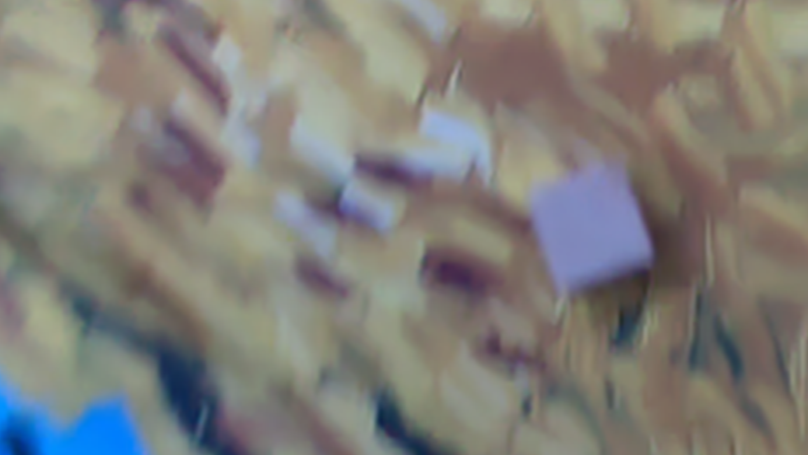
the little cube width (real) (inches) ... 1.2
